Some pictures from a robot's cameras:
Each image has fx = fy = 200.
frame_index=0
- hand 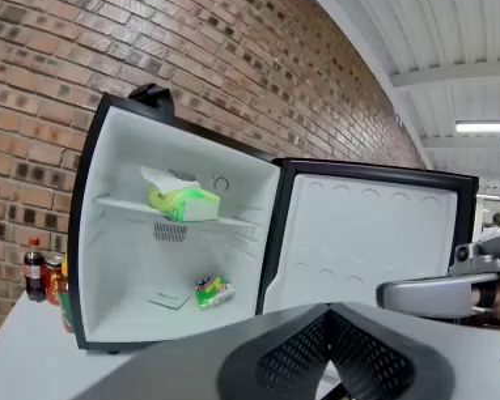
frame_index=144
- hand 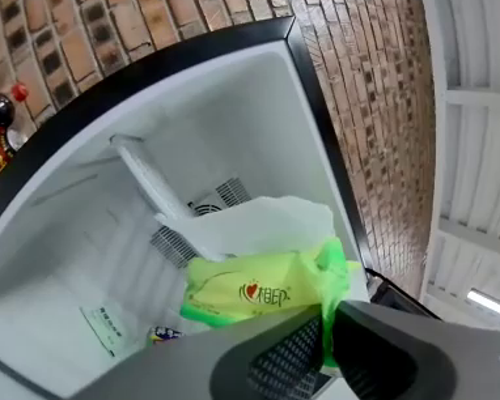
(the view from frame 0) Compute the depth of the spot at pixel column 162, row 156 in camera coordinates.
21.2 inches.
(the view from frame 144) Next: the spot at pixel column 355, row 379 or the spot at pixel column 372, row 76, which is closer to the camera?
The spot at pixel column 355, row 379.
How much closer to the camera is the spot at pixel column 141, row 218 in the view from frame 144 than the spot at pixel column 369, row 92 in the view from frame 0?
39.1 inches.
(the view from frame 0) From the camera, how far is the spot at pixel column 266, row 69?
32.6 inches.
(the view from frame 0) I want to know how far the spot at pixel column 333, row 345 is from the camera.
3.4 inches.
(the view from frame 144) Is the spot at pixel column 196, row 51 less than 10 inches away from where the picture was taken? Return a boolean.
True
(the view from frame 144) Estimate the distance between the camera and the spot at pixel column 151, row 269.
13.8 inches.
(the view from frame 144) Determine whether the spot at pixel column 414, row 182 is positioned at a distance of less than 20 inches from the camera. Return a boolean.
False
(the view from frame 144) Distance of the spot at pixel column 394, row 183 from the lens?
32.1 inches.
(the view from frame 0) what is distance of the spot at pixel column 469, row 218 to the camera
7.3 inches.
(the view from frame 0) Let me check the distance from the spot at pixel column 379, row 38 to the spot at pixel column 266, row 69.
51.2 inches.
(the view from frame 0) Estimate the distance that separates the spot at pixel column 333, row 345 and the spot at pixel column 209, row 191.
22.3 inches.
